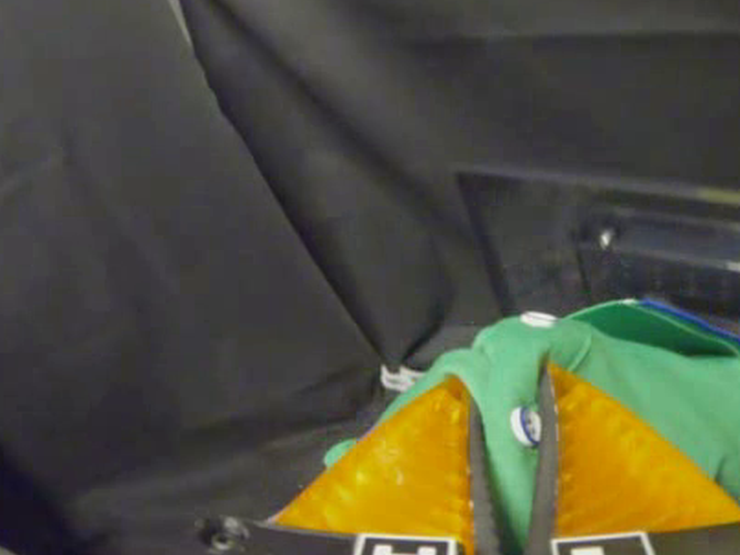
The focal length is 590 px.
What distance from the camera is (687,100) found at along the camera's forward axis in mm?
523

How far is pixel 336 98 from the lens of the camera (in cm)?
86.3

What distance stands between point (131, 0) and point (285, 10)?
1.036 feet

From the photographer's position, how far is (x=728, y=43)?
43.7 cm

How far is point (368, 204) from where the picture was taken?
1.08m

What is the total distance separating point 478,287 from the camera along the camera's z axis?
1.15 m

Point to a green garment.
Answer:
[724, 399]

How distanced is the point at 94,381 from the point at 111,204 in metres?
0.42

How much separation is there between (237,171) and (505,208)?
796 millimetres

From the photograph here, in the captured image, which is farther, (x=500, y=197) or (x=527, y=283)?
(x=527, y=283)

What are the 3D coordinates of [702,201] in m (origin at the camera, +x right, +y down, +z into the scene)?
(0.153, -0.036, 0.242)

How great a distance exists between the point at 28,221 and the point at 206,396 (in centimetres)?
54.2

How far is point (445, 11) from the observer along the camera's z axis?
2.021 ft

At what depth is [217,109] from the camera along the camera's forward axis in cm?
101.2

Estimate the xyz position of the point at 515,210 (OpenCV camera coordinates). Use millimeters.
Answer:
(85, -45, 338)

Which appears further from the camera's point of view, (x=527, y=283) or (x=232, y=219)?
(x=232, y=219)

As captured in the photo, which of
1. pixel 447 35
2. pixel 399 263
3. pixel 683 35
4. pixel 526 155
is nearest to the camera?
pixel 683 35

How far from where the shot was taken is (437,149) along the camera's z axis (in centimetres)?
83.0
